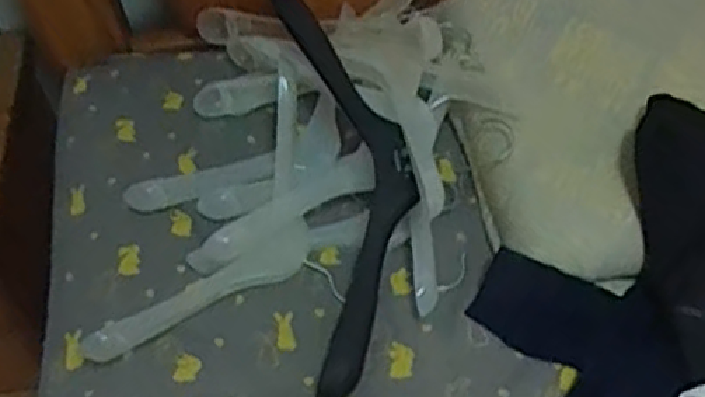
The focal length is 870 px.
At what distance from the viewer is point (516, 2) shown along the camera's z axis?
1.036m

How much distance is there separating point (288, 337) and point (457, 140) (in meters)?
0.299

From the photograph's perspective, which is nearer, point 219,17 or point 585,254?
point 585,254

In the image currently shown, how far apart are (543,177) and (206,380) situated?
0.405 meters

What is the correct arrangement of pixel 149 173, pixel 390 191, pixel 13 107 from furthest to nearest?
pixel 13 107, pixel 149 173, pixel 390 191

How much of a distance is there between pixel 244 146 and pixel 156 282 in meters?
0.213

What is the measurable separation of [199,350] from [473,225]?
32.2cm

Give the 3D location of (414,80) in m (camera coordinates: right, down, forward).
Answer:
(0.068, -0.129, 0.952)

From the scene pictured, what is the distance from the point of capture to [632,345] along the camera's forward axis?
840 mm

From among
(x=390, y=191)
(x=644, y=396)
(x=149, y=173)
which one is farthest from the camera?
(x=149, y=173)

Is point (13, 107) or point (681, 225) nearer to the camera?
point (681, 225)

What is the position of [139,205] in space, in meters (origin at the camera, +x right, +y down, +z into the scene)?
(-0.239, 0.008, 0.972)

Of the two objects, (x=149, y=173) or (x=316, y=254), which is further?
(x=149, y=173)

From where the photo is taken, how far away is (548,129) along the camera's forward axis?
0.930 meters

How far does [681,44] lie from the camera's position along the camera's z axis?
97.1cm

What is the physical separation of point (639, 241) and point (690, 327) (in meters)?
0.095

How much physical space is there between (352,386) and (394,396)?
0.140 ft

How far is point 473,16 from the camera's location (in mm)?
1050

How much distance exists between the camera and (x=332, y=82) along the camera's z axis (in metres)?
0.967

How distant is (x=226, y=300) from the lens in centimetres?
90.8

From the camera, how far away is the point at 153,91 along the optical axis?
1.071 m

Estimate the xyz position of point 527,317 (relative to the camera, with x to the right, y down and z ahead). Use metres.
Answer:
(0.177, 0.120, 0.875)

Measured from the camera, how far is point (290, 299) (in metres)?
0.904
